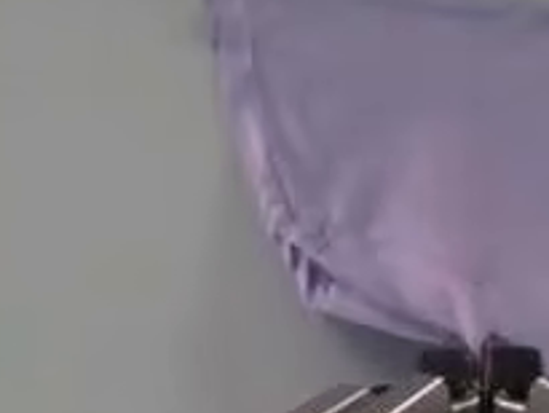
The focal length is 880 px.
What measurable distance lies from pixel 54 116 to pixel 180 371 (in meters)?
0.153

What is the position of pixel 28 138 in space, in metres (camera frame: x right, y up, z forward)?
(-0.097, 0.028, 0.376)

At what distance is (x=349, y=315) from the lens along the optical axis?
298mm

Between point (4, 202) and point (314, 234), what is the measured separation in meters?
0.112

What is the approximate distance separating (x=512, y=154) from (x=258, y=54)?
0.141 metres

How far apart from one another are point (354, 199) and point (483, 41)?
208 millimetres

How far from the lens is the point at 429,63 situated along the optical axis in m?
0.488

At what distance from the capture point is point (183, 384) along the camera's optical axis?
0.281 metres

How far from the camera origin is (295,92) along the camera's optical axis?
43.5 centimetres

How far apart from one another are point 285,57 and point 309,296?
189 mm

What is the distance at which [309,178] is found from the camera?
375 mm

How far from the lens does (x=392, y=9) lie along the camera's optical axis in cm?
54.0

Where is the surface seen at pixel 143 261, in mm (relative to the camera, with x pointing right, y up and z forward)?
(-44, -19, 325)

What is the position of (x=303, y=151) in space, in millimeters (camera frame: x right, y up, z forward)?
(14, 25, 394)

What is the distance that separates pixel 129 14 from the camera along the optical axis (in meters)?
0.485

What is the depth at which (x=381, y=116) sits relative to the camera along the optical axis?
0.429 m

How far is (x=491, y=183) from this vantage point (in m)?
0.396
